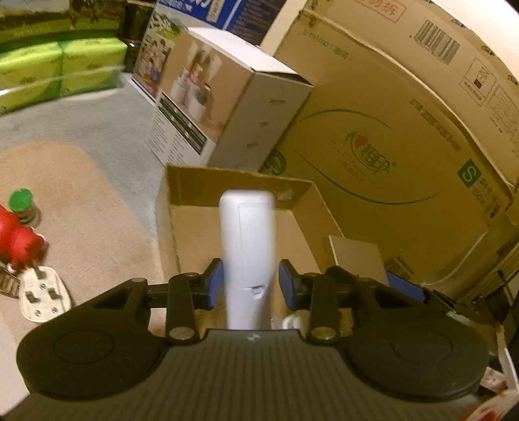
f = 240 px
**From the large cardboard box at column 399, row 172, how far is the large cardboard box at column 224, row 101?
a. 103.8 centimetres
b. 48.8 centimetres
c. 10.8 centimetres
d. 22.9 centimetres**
d.

